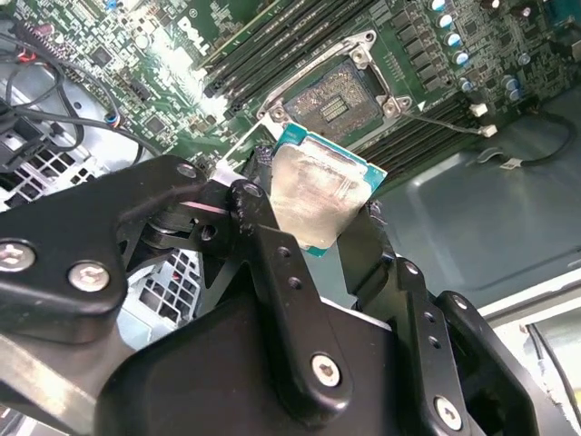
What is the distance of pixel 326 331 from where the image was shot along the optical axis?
0.231 feet

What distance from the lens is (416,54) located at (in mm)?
250

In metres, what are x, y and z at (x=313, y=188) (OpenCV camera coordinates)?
(0.010, -0.011, 0.144)

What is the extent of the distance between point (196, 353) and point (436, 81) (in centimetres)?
26.1

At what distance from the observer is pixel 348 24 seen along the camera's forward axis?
0.792ft

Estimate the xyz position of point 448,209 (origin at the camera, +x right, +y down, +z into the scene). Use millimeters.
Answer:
(118, -5, 265)

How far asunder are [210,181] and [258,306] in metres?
0.05

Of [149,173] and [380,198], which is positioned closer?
[149,173]

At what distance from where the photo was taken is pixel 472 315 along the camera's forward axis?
107 mm

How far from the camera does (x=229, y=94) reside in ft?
0.86

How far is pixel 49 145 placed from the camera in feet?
0.97

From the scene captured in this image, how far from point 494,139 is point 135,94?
279 millimetres

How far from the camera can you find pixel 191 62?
0.26 metres

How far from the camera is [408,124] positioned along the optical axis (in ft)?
0.92

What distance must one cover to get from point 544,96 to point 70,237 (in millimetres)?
321

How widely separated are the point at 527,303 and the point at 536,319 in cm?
1.2

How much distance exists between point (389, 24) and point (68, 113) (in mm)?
242

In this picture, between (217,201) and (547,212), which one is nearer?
(217,201)

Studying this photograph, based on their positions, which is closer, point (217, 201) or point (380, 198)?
point (217, 201)

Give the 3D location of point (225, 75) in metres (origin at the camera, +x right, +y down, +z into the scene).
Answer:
(-0.045, -0.101, 0.257)

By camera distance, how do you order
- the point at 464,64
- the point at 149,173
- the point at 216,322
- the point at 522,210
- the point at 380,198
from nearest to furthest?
1. the point at 216,322
2. the point at 149,173
3. the point at 522,210
4. the point at 464,64
5. the point at 380,198

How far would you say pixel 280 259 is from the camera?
84 mm

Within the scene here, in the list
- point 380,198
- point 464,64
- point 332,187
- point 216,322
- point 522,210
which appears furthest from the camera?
point 380,198
